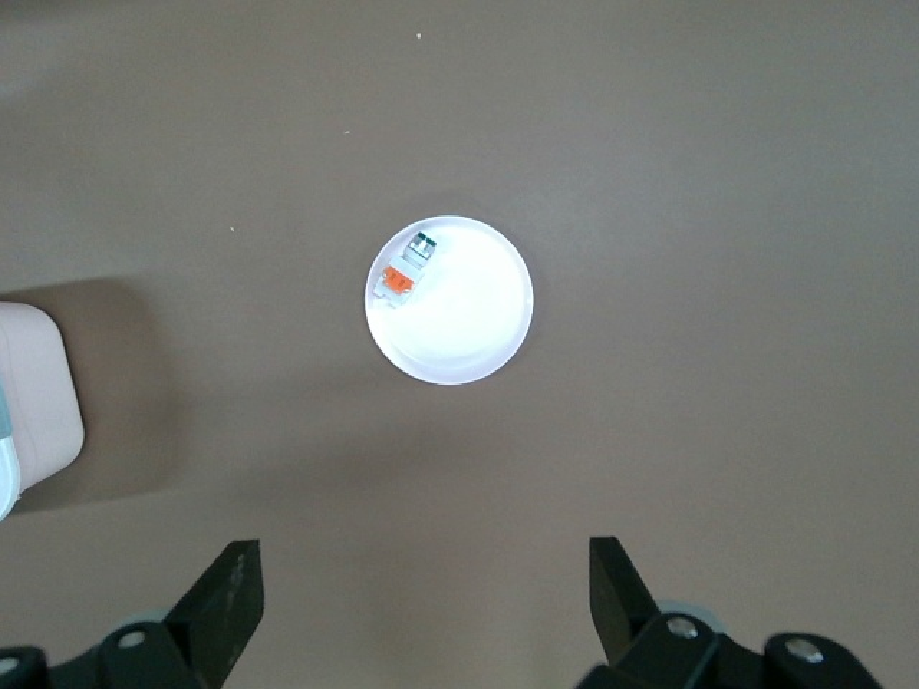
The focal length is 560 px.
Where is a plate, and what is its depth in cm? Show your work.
Pixel: (461, 326)
Edges: (365, 300), (532, 300)
Size in pixels = 532 - 365 = 167 px
Actual size ≈ 18.4 cm
Depth = focal length · actual size / size in pixels = 560 · 18.4 / 167 = 61.7 cm
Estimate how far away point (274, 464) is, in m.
0.652
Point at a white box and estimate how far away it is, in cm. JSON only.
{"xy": [46, 441], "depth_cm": 56.7}
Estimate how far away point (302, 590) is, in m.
0.668
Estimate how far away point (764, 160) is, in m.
0.604
